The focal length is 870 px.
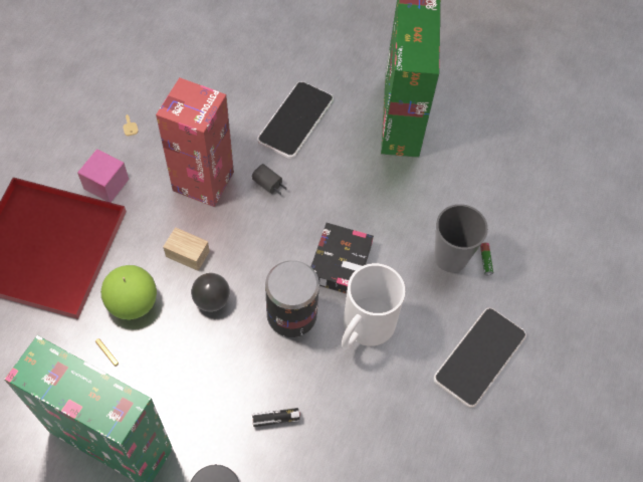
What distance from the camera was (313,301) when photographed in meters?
1.193

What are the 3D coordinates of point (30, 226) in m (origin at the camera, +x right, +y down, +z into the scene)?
(-0.446, -0.022, 1.339)

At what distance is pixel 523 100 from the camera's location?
1.492 meters

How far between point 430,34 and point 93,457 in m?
0.760

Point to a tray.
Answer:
[53,245]

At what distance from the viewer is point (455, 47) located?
1543 millimetres

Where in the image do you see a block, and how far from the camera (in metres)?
(186, 249), 1.297 metres

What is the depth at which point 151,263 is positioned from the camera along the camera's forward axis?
1.320 meters

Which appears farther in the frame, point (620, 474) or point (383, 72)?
point (383, 72)

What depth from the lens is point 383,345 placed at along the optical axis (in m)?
1.270

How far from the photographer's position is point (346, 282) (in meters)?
1.284

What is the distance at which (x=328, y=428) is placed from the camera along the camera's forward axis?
1.209 meters

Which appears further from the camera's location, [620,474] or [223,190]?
[223,190]

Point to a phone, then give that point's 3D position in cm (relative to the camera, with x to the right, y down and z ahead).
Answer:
(479, 357), at (22.8, 16.9, 125.8)

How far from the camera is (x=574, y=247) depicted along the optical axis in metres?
1.359

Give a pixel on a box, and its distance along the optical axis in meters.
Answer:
[340,256], 1.304 meters

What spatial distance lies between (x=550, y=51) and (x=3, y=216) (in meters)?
0.965

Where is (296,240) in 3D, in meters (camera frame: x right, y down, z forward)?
(-0.038, -0.001, 1.348)

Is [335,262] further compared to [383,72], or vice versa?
[383,72]

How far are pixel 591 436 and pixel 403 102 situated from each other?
0.550 metres

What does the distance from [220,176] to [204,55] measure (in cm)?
28.6
